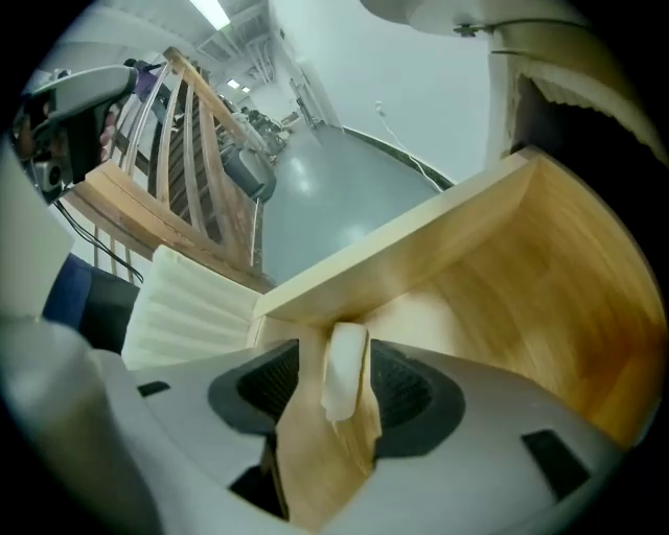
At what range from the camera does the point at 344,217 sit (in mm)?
1061

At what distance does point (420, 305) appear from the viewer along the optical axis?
0.149 meters

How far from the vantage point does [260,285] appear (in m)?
0.886

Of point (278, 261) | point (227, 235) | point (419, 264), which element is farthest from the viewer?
point (278, 261)

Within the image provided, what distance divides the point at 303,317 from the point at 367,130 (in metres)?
1.814

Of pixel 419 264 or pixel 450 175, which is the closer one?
pixel 419 264

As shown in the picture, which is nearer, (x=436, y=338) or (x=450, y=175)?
(x=436, y=338)

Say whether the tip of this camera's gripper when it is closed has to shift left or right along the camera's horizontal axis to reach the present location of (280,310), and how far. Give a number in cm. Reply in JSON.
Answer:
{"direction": "left", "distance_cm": 2.9}

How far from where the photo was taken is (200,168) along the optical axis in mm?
987

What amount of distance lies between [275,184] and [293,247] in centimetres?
113.7

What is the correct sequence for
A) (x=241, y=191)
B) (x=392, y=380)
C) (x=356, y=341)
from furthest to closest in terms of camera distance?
1. (x=241, y=191)
2. (x=356, y=341)
3. (x=392, y=380)

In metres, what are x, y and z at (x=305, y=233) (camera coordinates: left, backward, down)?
(0.210, -1.158, -0.244)

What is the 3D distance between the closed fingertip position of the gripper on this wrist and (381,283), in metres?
0.061

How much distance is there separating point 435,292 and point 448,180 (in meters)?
0.914

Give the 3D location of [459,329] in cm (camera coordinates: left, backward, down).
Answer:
(-12.1, -12.3, 6.1)

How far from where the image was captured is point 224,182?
111.4cm

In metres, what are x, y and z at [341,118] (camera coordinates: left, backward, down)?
(-0.099, -1.655, -1.967)

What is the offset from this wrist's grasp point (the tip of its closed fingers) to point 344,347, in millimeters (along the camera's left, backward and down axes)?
(-17, -32, 23)

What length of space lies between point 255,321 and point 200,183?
153.0 cm

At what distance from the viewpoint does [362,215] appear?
1.003 metres

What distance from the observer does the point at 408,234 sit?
0.272 ft

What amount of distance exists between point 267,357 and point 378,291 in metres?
0.099

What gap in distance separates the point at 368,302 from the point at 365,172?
4.433 ft

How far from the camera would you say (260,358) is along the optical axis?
0.065 metres

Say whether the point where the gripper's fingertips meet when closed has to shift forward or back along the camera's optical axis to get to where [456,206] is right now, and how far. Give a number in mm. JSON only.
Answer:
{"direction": "back", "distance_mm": 30}

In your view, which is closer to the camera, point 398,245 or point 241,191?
point 398,245

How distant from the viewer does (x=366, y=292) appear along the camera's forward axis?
0.125m
